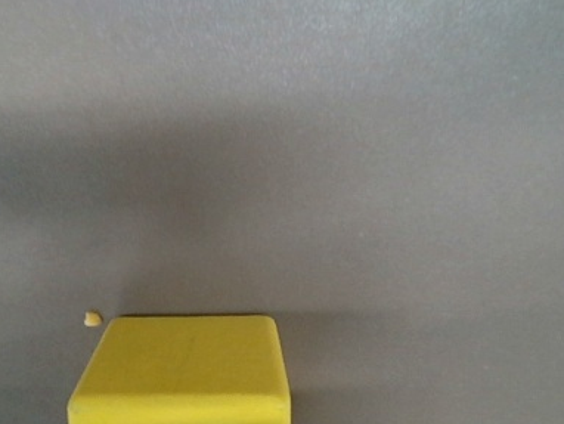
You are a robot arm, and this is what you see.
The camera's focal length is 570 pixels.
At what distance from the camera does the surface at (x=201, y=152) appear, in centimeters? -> 15.0
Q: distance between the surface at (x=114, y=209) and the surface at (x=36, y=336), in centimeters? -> 4.6
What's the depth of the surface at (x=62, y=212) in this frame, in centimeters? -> 15.2
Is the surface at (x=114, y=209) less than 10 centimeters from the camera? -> No.
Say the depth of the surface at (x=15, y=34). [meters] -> 0.140
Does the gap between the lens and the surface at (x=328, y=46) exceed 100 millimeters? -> Yes.
